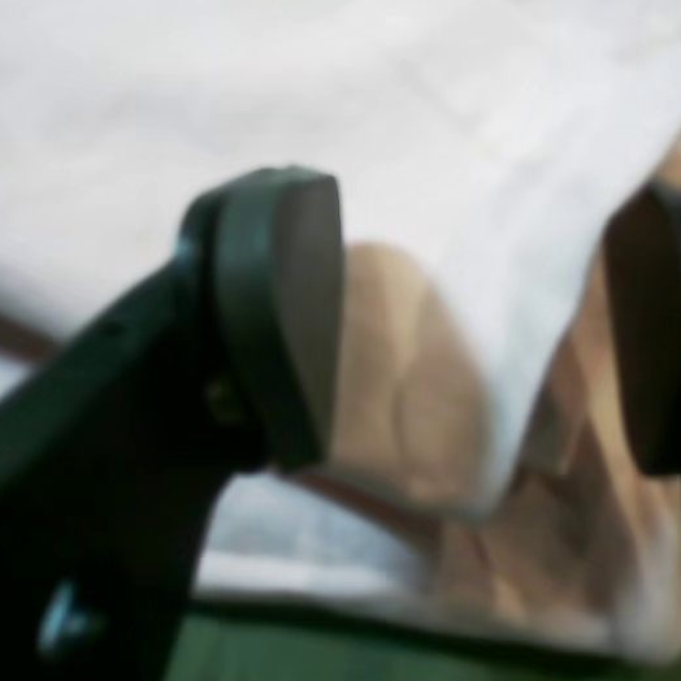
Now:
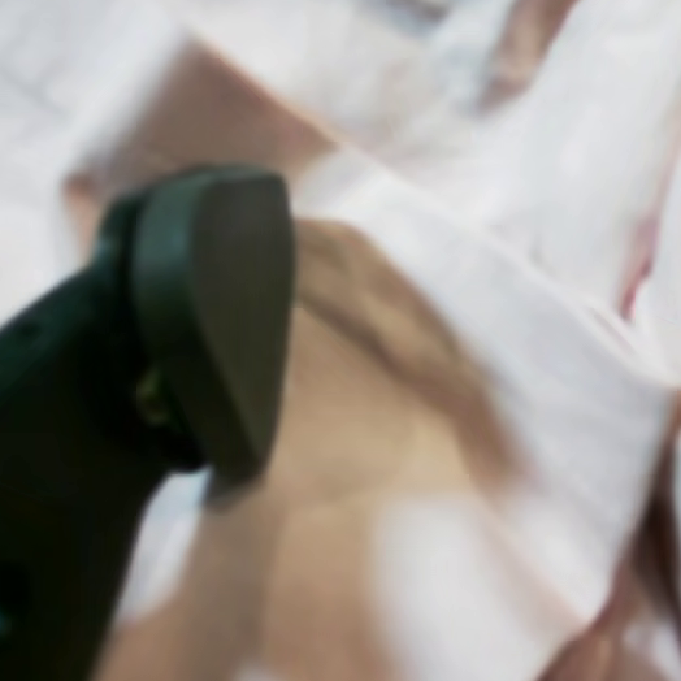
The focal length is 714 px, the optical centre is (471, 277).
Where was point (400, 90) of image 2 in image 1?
out of view
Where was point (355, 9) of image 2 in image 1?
out of view
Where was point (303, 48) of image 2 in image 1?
out of view
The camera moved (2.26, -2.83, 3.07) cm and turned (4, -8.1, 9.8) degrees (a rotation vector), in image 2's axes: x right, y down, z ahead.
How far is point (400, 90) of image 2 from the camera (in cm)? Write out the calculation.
Match in image 1: out of view, so can't triangulate
Estimated depth ≈ 10.9 cm
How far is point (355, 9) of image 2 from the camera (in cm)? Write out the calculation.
Match in image 1: out of view, so can't triangulate
Estimated depth ≈ 11.2 cm
